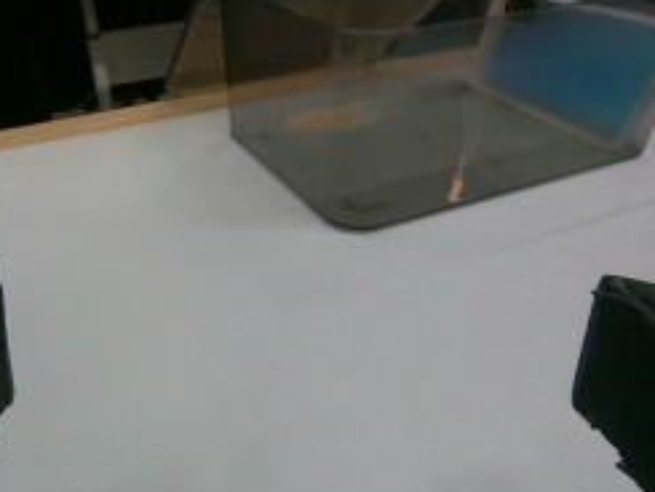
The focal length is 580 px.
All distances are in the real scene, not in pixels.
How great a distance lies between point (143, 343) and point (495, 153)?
0.673 feet

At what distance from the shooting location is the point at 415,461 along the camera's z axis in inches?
7.48

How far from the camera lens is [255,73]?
33.9 centimetres

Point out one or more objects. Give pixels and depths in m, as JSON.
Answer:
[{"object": "box", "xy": [461, 78], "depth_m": 0.282}]

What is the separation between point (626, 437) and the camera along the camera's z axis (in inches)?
3.54

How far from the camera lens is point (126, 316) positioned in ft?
0.786

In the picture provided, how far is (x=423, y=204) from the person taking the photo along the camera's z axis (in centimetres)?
31.3

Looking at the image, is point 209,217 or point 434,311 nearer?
point 434,311

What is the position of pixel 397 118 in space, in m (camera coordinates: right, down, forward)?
(0.030, -0.058, 0.275)

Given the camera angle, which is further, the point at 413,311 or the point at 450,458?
the point at 413,311

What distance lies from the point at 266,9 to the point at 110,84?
1.517m

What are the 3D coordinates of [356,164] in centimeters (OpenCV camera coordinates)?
(1.3, -3.8, 28.3)

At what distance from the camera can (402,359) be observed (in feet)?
0.749

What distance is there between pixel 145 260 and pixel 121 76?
1569 millimetres

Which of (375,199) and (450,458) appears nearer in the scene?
(450,458)

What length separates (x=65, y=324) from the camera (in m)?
0.233

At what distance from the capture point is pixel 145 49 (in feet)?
5.493

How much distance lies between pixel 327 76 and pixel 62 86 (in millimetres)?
1551
